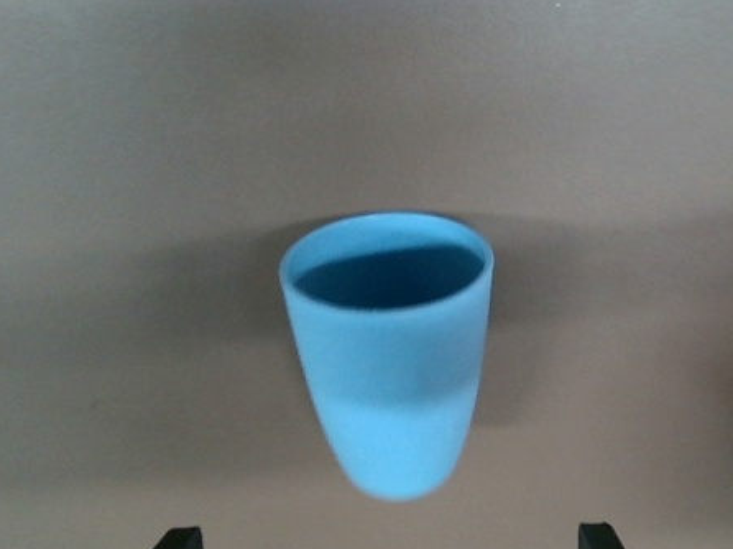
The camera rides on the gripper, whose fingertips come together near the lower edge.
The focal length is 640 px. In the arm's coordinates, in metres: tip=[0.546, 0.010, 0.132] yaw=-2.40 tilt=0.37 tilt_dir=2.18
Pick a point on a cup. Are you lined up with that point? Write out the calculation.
Cup: pixel (385, 286)
Spot straight below the gripper: (411, 380)
Error right in the picture: about -0.015 m
Error up in the picture: about 0.007 m
Picture right, in the arm's axes = (cos(yaw), sin(yaw)) = (cos(-2.40), sin(-2.40)) = (-0.737, -0.675)
Picture up, in the arm's axes = (-sin(yaw), cos(yaw)) = (0.675, -0.737)
Move = error right * picture right + error up * picture up = -0.015 * (-0.737, -0.675) + 0.007 * (0.675, -0.737) = (0.016, 0.005) m
New position = tip + move = (0.546, 0.010) + (0.016, 0.005) = (0.562, 0.015) m
Distance to move = sqrt(0.016^2 + 0.005^2) = 0.017 m
Lined up (within 0.02 m)? 0.017 < 0.02, so yes
